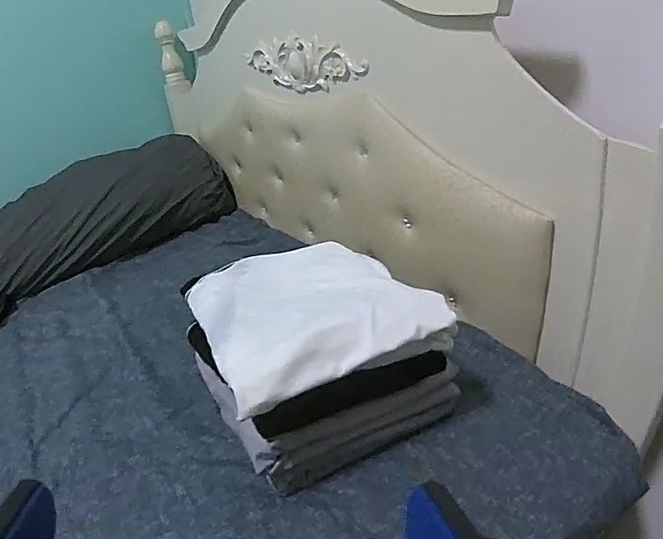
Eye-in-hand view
### Pick the farther one: the surface at (395, 62) or the surface at (3, 278).
the surface at (3, 278)

### How far off is the surface at (3, 278) from the surface at (441, 281)?
approx 95 centimeters

### How far from the camera would you say the surface at (179, 455) is?
59 centimeters or so.

### I need to know which is nearer the camera, the surface at (117, 409) or the surface at (501, 89).
Going with the surface at (501, 89).

### So how far away from us is the surface at (441, 281) in this picture?
Approximately 76 centimeters.

### Measure how far the surface at (117, 409) and the surface at (395, 62) are from each other.
About 66 centimeters apart.

### Can you tell if the surface at (297, 195) is more than 210 centimeters away from the camera?
No.

